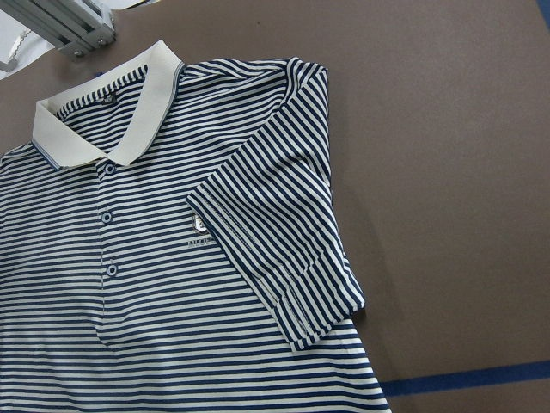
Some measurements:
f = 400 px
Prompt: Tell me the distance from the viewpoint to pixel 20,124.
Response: 462 mm.

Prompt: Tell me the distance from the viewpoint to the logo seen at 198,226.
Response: 347 mm.

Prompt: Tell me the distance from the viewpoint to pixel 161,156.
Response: 377 mm.

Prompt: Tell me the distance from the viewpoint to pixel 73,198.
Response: 404 mm.

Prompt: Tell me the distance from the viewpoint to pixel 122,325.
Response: 345 mm.

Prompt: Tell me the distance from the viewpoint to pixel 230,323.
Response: 314 mm.

